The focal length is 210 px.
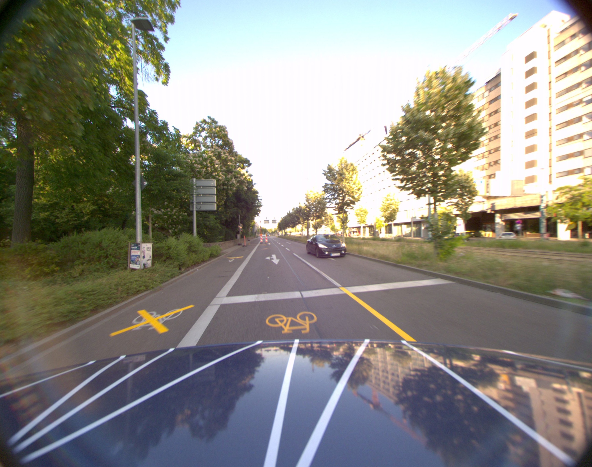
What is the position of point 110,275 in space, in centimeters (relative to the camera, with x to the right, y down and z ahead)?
(-612, 130, 683)

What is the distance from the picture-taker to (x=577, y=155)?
33.7 m

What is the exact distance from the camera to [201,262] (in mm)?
11207

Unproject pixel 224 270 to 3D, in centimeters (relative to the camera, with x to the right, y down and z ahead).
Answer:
(-338, 163, 970)

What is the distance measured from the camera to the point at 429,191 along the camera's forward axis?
777cm

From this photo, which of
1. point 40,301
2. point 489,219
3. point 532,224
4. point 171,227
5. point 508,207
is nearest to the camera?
point 40,301

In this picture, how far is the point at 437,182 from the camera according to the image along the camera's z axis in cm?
789

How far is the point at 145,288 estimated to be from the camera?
19.4 feet

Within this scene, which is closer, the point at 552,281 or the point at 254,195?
the point at 552,281

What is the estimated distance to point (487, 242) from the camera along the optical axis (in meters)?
16.8

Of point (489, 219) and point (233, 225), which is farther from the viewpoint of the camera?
point (489, 219)

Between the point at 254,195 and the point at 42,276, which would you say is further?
the point at 254,195

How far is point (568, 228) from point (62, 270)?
4577 centimetres

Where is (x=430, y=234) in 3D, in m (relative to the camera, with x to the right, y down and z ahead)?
(5.11, -0.03, 7.94)

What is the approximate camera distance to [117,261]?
22.9 ft

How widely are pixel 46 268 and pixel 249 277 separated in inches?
233

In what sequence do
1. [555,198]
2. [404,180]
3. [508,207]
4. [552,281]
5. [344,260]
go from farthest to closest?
1. [508,207]
2. [555,198]
3. [344,260]
4. [404,180]
5. [552,281]

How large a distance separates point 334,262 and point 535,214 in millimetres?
38386

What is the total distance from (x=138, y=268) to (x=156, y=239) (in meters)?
6.90

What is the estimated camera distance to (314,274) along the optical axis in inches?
320

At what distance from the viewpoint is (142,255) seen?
6997mm

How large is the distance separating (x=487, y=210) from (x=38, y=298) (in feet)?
189

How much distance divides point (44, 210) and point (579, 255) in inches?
1547
